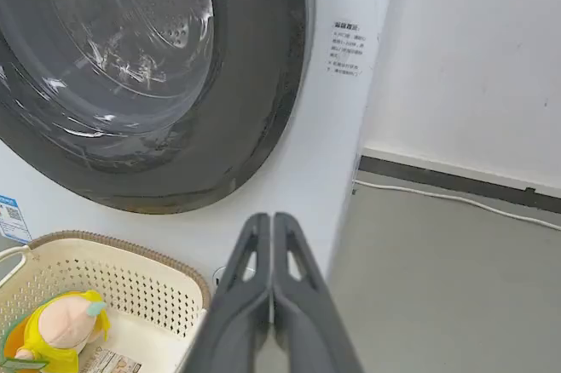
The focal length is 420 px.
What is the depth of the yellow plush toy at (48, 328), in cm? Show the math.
True size ≈ 8.1 cm
Edges: (33, 313), (77, 357)
Size in pixels = √((77 − 33)² + (357 − 313)²) = 62 px
Depth = focal length × true size ÷ size in pixels = 420 × 8.1 ÷ 62 = 54.9 cm
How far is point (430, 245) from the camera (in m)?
0.868
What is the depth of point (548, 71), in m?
0.800
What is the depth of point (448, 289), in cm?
77.6
